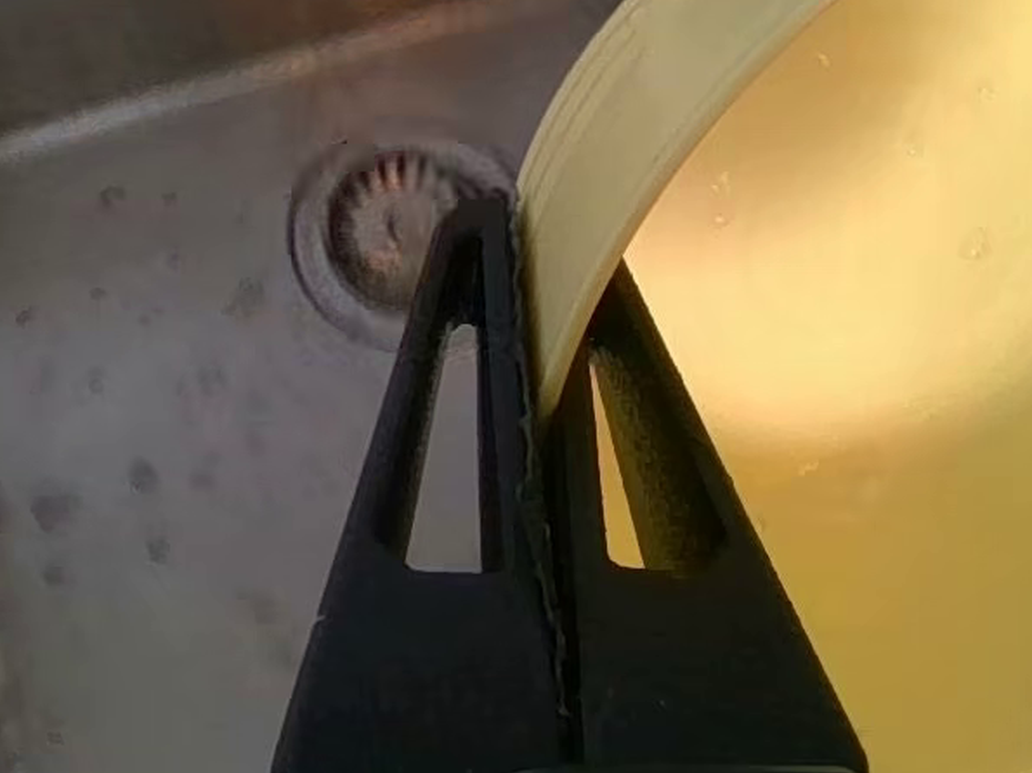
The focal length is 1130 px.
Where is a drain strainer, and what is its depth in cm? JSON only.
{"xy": [382, 188], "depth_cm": 52.3}
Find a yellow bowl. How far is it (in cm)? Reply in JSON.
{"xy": [1022, 141], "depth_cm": 17.0}
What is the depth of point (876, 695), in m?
0.164
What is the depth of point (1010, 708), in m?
0.159
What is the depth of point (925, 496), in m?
0.182
